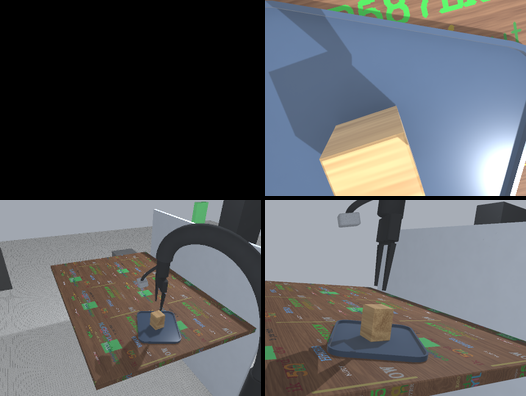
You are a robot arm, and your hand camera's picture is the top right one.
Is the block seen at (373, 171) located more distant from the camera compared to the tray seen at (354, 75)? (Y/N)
N.

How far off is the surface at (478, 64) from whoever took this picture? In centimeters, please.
Roughly 24.1 centimeters.

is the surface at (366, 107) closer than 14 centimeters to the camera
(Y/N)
N.

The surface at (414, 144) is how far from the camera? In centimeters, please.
Close to 25.0 centimeters.

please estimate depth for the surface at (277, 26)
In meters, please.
0.227 meters.

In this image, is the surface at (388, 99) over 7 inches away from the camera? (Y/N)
Y.

